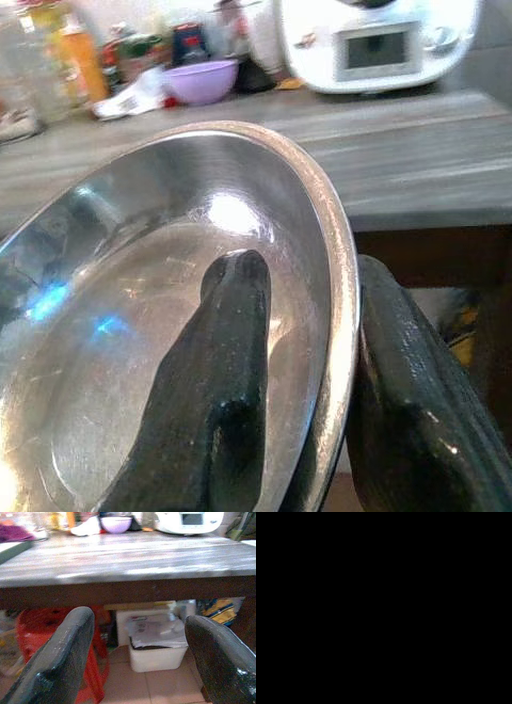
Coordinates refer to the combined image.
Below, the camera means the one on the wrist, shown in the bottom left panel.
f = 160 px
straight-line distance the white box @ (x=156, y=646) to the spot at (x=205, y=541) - 0.515 m
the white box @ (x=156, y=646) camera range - 0.817 m
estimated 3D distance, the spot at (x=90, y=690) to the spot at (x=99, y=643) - 0.254 m
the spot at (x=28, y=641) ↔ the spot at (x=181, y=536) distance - 0.724 m
